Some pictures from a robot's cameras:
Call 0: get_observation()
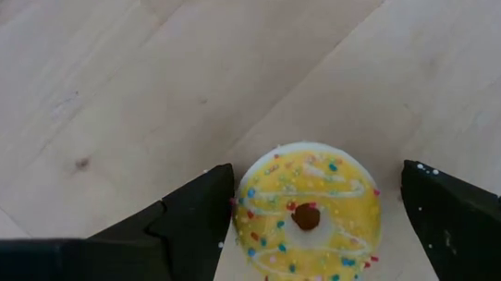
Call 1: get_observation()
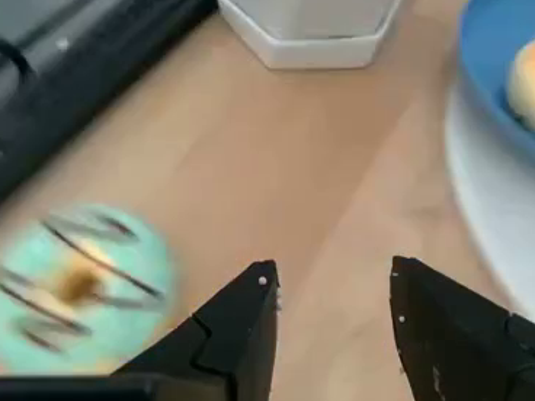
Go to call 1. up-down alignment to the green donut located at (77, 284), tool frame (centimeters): down by 5.4
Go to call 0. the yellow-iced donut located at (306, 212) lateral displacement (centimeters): left by 0.4
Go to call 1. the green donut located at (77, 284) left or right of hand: left
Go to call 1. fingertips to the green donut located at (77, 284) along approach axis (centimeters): 8.1
